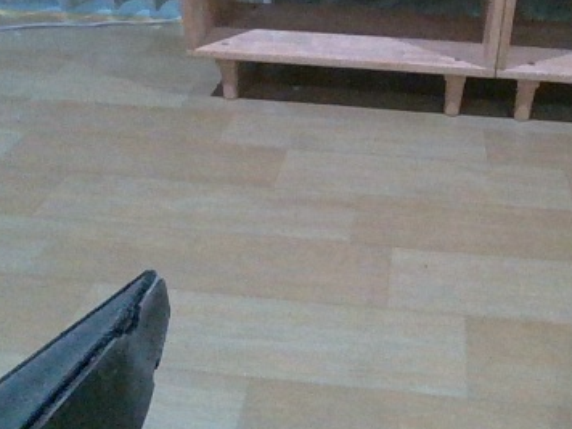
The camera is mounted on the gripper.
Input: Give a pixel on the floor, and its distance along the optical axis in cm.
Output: (381, 190), 102 cm
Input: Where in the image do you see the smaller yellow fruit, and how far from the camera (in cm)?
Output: not found
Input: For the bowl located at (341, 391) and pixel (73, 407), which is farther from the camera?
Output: not in the image
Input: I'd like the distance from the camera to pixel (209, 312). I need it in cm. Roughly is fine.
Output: 83 cm
